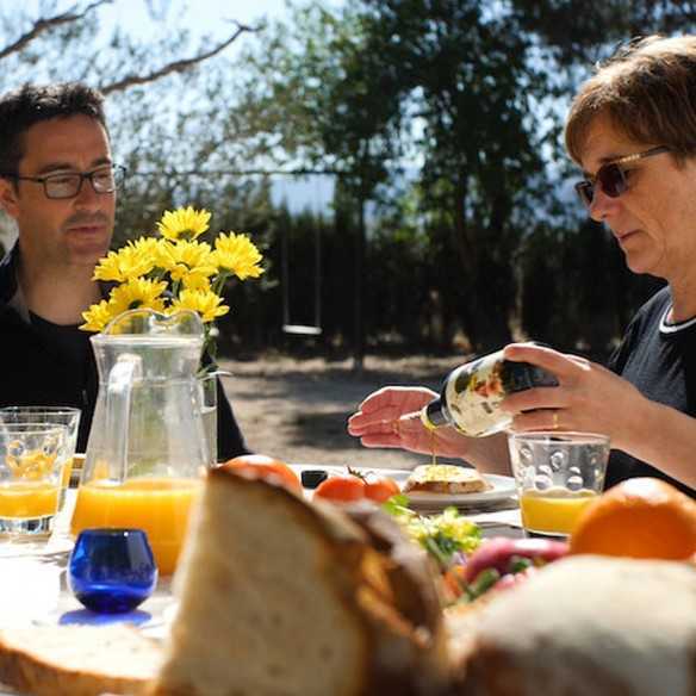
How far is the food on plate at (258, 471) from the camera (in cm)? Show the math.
Endpoints: (225, 463), (301, 488)
Real span ~ 15.4 cm
Span in pixels = sqrt((301 - 225)**2 + (488 - 463)**2) = 80 px
Focal length ~ 1130 px
Depth = focal length * real span / span in pixels = 1130 * 15.4 / 80 = 217.5 cm
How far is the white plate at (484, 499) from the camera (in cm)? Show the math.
Endpoints: (406, 495), (516, 490)
Real span ~ 24.6 cm
Span in pixels = sqrt((516 - 406)**2 + (495 - 490)**2) = 110 px
Depth = focal length * real span / span in pixels = 1130 * 24.6 / 110 = 252.7 cm
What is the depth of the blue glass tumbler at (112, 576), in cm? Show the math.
Endpoints: (67, 571), (157, 571)
Real span ~ 12.8 cm
Span in pixels = 157 - 67 = 90 px
Depth = focal length * real span / span in pixels = 1130 * 12.8 / 90 = 160.7 cm
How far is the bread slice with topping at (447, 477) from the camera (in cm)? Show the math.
Endpoints: (407, 479), (489, 484)
Real span ~ 18.7 cm
Span in pixels = sqrt((489 - 407)**2 + (484 - 479)**2) = 82 px
Depth = focal length * real span / span in pixels = 1130 * 18.7 / 82 = 257.7 cm
